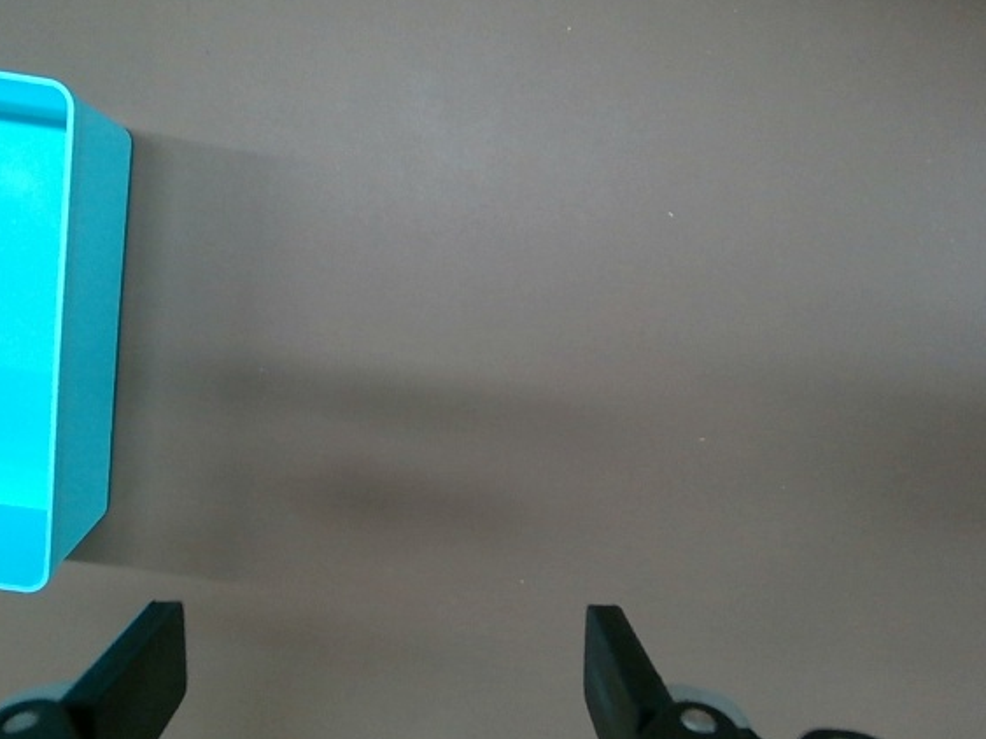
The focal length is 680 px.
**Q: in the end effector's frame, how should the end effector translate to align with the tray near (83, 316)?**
220mm to the left and 66mm up, roughly.

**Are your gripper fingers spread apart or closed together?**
Spread apart

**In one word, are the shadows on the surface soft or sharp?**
Soft

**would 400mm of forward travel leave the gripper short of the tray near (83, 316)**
no

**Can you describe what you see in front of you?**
A bright blue plastic container with rounded corners sits at the left edge, partly out of view, on a plain grey-brown surface. My two dark gripper fingers show along the bottom. The rest of the surface is bare apart from soft shadows and a few tiny specks.

